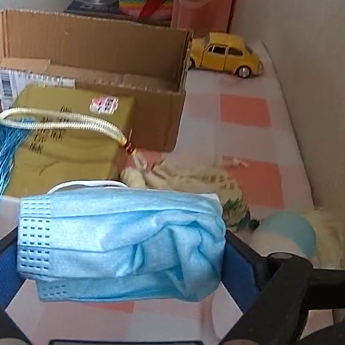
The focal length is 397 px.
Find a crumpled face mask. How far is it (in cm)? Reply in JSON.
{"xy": [124, 246], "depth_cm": 11.8}
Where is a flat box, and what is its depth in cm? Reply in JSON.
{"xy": [66, 140], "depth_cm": 27.0}
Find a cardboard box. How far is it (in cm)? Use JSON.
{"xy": [66, 61], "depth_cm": 46.5}
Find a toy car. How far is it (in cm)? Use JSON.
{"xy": [227, 54], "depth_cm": 47.9}
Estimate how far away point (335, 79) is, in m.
0.319
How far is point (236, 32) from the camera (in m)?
0.864
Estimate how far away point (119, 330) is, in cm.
22.4
